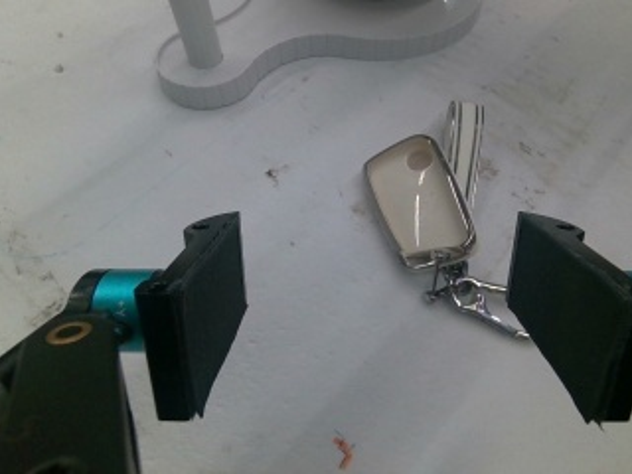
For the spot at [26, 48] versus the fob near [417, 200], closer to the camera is the fob near [417, 200].
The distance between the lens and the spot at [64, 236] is twenty-one centimetres.
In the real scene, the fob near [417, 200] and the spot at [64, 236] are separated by seventeen centimetres, point to point.
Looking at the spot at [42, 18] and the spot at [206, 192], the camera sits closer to the spot at [206, 192].
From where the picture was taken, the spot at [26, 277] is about twenty centimetres away.
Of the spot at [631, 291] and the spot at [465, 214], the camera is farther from the spot at [465, 214].
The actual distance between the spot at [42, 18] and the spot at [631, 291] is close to thirty-six centimetres.
